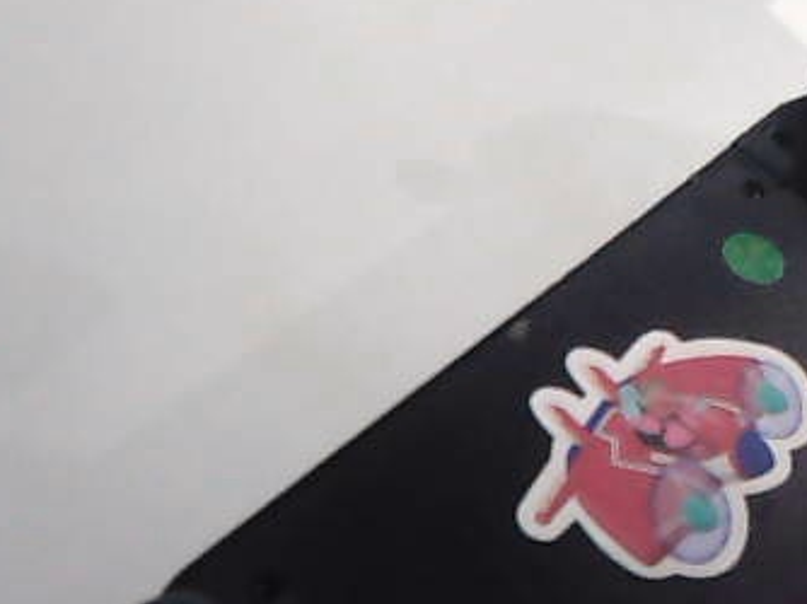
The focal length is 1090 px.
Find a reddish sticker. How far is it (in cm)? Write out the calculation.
Location: (672, 431)
Edge pixels: (553, 441), (788, 471)
Span in the image = √((788 − 553)² + (471 − 441)²) = 237 px
True span ≈ 3.4 cm
Depth = focal length × true span ÷ span in the image = 1090 × 3.4 ÷ 237 = 15.6 cm
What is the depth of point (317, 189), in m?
0.191
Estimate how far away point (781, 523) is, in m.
0.150
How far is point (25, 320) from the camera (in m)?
0.161
